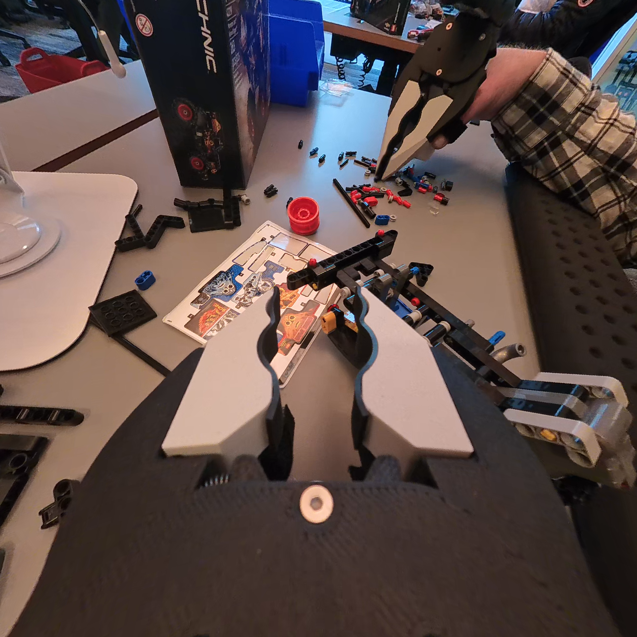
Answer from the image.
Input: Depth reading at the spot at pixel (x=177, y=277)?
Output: 22.3 cm
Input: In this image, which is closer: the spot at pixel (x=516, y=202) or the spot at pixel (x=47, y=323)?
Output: the spot at pixel (x=47, y=323)
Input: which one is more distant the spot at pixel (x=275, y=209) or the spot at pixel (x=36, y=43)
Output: the spot at pixel (x=36, y=43)
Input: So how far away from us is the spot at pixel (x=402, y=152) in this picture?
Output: 32.3 cm
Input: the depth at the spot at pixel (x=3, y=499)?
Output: 12.6 cm
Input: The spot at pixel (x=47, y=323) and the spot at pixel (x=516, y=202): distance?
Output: 48.2 cm
